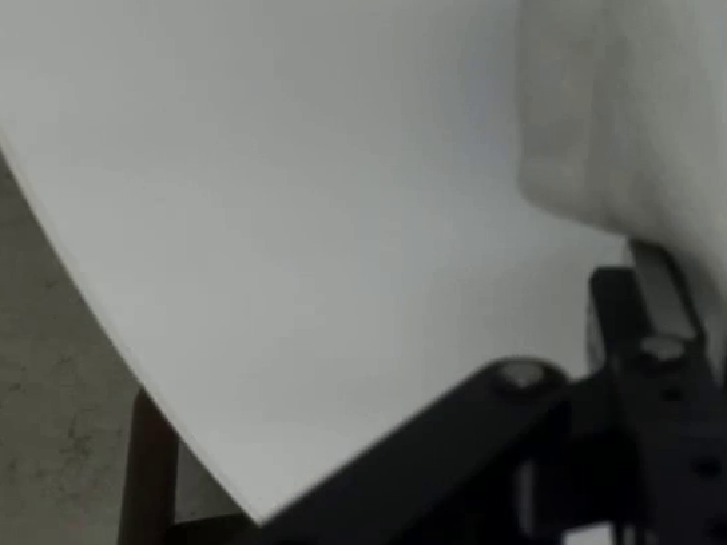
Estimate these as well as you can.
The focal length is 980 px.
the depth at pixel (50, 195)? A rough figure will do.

Its depth is about 243mm.

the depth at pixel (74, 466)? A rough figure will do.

Its depth is about 1160mm.

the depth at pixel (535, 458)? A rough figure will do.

Its depth is about 116mm.

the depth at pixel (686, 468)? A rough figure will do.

Its depth is about 97mm.

